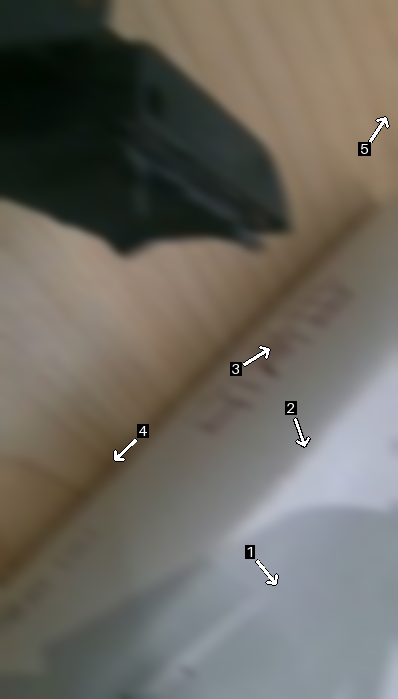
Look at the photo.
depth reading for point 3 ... 14 centimetres
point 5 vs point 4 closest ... Point 4
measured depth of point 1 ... 12 centimetres
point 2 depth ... 12 centimetres
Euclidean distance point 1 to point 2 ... 2 centimetres
